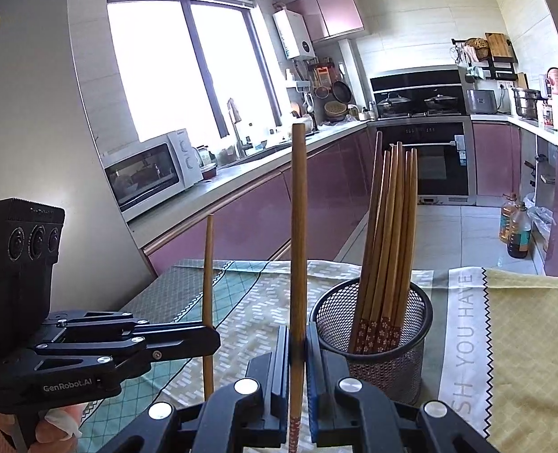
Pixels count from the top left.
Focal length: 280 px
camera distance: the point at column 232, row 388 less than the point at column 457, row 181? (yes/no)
yes

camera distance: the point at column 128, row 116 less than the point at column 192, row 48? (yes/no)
yes

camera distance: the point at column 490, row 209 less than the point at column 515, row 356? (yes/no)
no

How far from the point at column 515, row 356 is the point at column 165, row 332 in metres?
0.297 m

